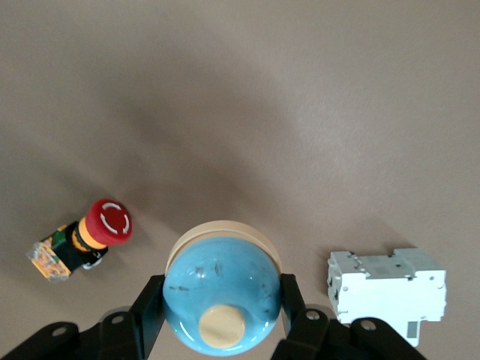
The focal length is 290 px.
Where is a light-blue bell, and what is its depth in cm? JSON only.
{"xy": [224, 281], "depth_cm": 12.6}
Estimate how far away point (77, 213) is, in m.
0.246
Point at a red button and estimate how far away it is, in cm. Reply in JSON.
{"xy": [93, 232], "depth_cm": 21.2}
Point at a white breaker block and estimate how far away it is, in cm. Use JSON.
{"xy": [385, 289], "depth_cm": 21.1}
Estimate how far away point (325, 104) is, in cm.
21.4
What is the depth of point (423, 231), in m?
0.234
